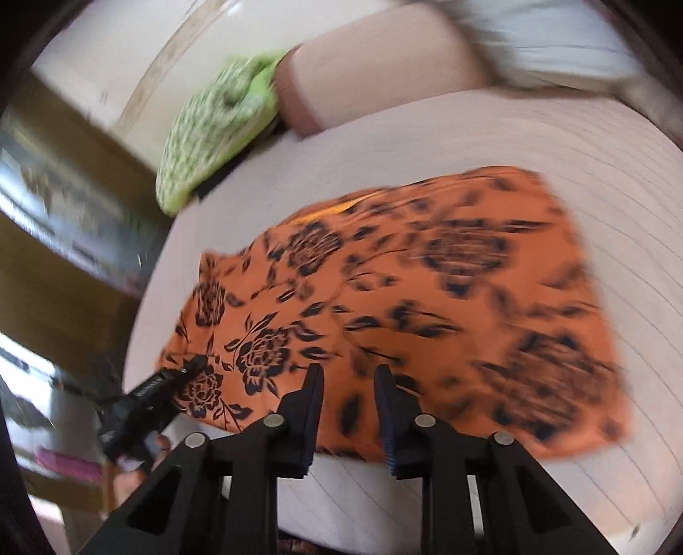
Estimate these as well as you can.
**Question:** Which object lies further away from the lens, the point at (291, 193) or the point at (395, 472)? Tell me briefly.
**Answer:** the point at (291, 193)

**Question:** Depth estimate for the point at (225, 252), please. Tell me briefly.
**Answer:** 45.6 cm from the camera.

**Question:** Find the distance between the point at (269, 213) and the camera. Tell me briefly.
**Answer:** Close to 43.6 cm.

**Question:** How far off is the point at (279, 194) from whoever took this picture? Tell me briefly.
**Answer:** Maybe 45.5 cm.

